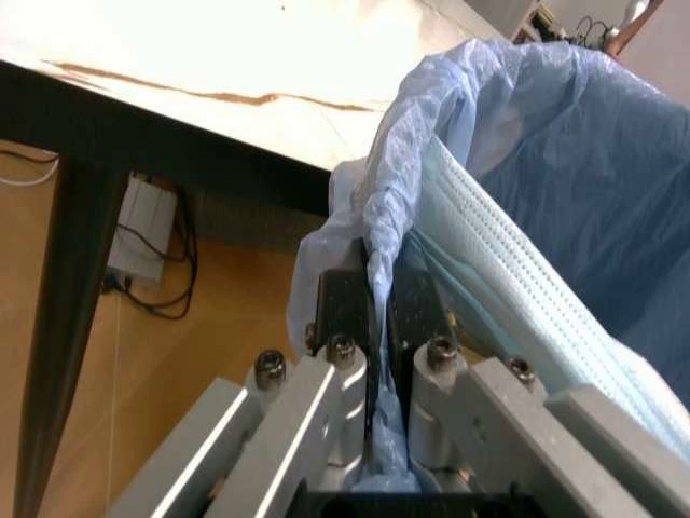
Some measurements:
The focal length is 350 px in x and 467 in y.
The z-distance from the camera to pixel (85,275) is 12.1 inches.
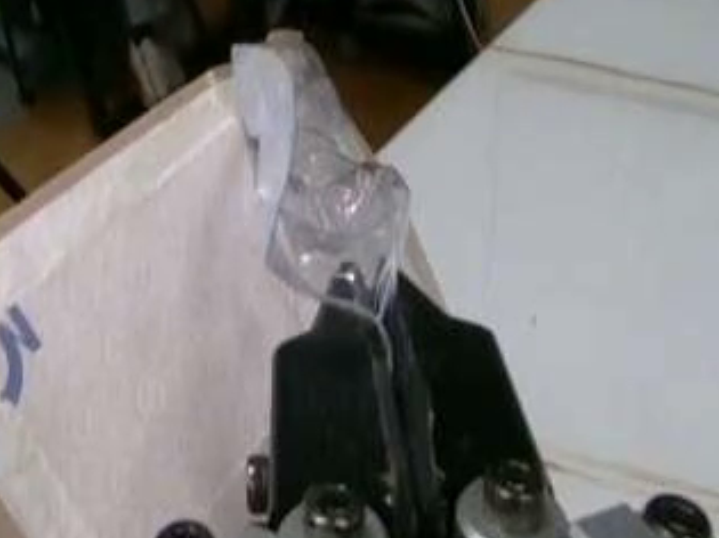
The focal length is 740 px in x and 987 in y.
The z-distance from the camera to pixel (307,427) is 4.1 inches.
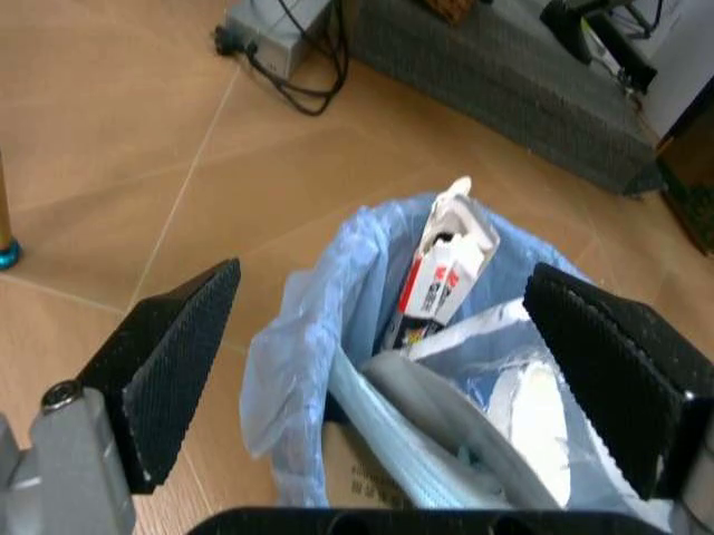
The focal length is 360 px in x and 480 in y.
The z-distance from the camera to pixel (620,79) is 45.7 inches.
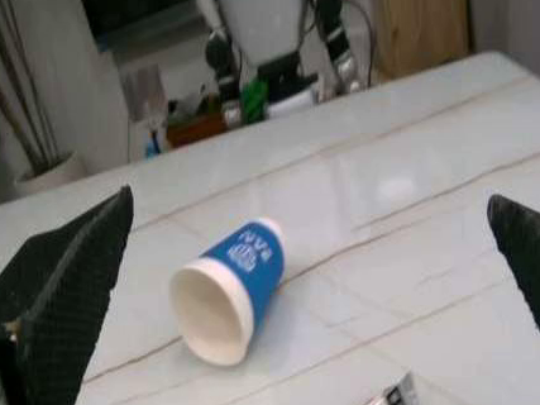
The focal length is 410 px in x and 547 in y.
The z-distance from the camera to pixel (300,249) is 20.6 inches.
